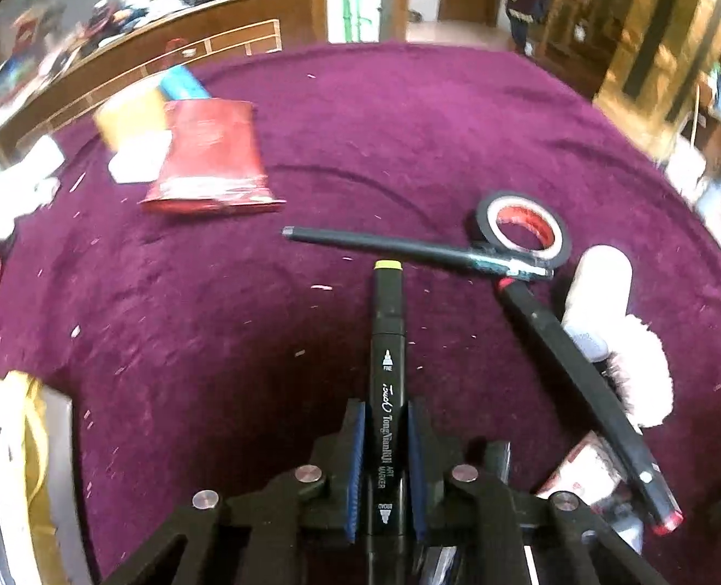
In this photo, does the black marker located at (388, 371) lie less than 28 cm from the point the shot was taken from? Not visible? Then just say NOT_FOUND.
Yes
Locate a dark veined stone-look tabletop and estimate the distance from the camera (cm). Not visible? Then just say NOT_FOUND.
NOT_FOUND
Where in the image can you see the purple tabletop? Not visible? Then just say NOT_FOUND.
(190, 349)
what's the gap in depth from point (532, 524) to point (661, 342)
I need it in cm.
8.9 cm
Give the pixel coordinates of a black pen. Not visible? Then just say NOT_FOUND.
(414, 251)
